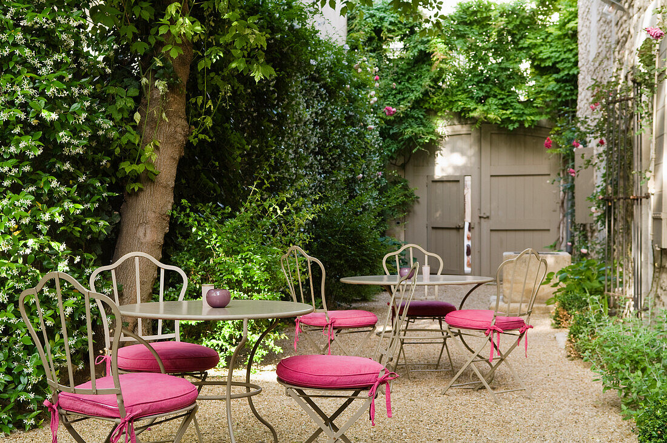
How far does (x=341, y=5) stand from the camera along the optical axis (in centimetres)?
880

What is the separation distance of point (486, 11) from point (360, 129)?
3.61 m

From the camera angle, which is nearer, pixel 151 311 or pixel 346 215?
pixel 151 311

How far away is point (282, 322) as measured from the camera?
5.43 metres

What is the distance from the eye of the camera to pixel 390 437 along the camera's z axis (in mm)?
2807

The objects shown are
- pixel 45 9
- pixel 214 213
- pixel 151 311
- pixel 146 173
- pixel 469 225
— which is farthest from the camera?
pixel 469 225

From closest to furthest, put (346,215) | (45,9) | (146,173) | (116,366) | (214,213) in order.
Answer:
(116,366)
(45,9)
(146,173)
(214,213)
(346,215)

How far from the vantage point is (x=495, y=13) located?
9578mm

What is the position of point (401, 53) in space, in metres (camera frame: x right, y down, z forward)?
(1.16, -2.87, 9.98)

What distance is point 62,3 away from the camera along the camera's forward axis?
3133mm

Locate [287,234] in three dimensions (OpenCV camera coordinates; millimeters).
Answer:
(-375, 104, 4809)

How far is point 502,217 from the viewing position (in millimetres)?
10117

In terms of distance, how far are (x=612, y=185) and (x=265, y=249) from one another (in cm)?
330

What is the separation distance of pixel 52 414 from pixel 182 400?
44 centimetres

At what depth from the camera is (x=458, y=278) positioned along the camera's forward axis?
3.94 m

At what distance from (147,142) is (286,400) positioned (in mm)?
1801

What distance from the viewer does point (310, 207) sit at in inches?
225

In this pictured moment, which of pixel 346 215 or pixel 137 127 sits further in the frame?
pixel 346 215

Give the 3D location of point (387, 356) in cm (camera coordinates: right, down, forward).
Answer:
(23, 58, 252)

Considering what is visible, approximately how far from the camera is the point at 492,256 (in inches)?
398

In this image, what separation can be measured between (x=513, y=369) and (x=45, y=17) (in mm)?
3511

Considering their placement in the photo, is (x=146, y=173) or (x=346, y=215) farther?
(x=346, y=215)

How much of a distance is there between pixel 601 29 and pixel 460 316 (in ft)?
18.0
